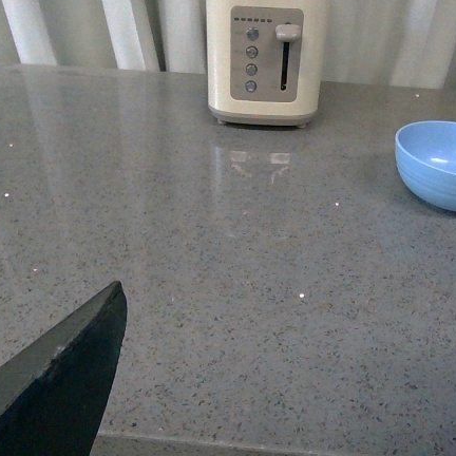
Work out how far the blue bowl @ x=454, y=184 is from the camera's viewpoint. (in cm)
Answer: 37.1 cm.
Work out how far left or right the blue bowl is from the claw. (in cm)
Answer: Right: 16.5 cm.
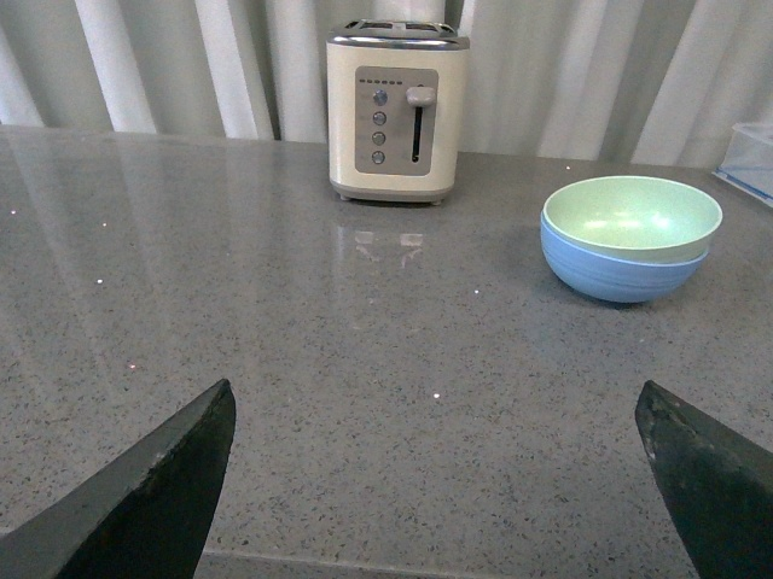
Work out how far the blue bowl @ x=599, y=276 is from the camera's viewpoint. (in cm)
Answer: 38.2 cm.
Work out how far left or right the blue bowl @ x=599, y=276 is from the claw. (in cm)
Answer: Right: 16.1 cm.
